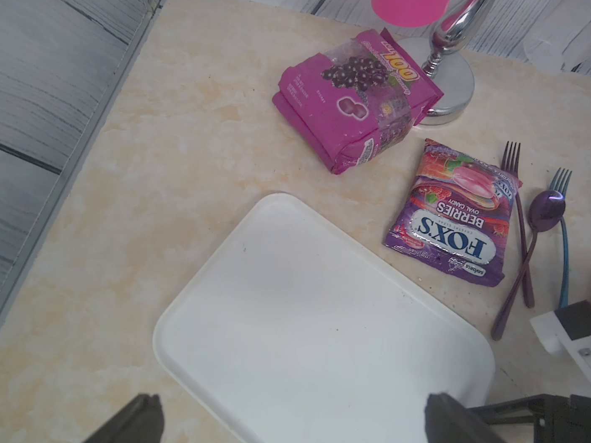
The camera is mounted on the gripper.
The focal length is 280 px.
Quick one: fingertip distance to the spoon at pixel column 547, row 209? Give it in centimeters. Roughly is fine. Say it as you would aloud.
Forty-two centimetres
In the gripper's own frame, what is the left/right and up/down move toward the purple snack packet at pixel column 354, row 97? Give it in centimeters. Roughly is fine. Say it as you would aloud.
Eight centimetres to the right / eight centimetres up
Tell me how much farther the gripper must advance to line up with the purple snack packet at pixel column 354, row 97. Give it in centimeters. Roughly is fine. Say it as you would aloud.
Twenty-nine centimetres
